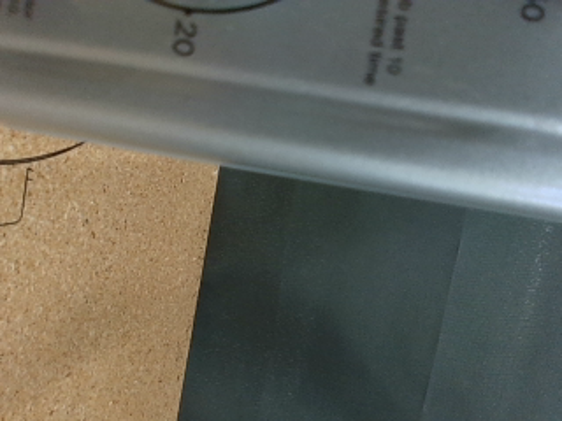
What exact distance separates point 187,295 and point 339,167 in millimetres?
373

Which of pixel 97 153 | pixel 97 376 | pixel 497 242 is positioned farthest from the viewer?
pixel 497 242

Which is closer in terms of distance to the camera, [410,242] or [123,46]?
[123,46]

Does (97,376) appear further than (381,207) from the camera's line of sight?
No

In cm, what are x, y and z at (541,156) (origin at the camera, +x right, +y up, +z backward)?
(3.0, 0.6, -6.5)

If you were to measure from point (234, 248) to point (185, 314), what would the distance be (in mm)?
65

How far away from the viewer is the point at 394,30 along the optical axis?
0.064 meters

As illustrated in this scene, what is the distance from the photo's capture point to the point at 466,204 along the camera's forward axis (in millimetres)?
69

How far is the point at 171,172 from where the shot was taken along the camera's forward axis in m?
0.347

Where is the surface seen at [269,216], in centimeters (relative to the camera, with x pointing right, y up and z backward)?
(-1.6, -0.7, -43.1)

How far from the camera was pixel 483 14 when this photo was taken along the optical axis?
63 mm

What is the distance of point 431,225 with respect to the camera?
404 mm

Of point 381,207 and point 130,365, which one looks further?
point 381,207

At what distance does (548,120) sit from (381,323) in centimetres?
37.0

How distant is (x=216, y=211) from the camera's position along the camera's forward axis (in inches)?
17.32

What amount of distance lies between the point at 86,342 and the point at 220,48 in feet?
0.847

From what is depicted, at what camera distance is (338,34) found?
0.213ft

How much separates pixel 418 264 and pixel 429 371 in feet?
0.273

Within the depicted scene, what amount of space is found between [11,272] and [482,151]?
207mm

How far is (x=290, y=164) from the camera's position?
68 mm

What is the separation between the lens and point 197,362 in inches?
17.93

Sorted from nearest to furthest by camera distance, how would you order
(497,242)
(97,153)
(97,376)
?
(97,153) < (97,376) < (497,242)

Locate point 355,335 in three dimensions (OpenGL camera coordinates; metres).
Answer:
(0.052, -0.101, -0.423)
